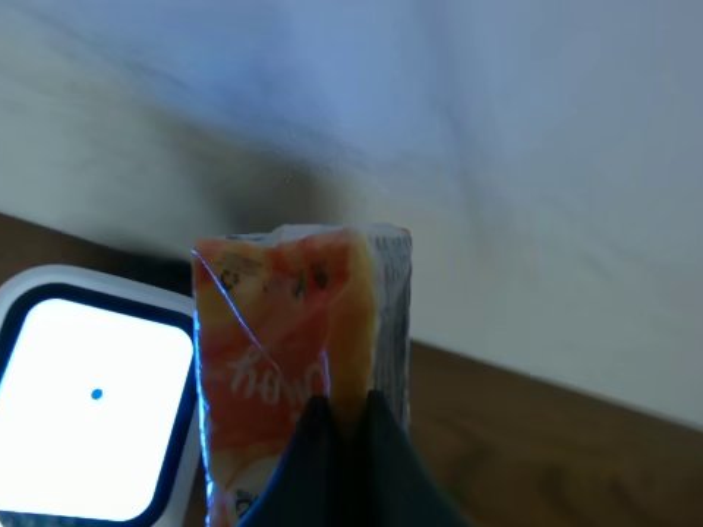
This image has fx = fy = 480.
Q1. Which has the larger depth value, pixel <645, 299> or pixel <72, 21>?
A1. pixel <645, 299>

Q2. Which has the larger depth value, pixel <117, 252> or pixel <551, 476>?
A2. pixel <551, 476>

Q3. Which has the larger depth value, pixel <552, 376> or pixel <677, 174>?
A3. pixel <552, 376>

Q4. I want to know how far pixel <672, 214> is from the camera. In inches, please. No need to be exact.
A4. 8

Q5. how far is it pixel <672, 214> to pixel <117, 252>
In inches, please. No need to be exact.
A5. 11

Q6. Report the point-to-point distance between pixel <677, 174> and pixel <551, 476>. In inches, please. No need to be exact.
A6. 11

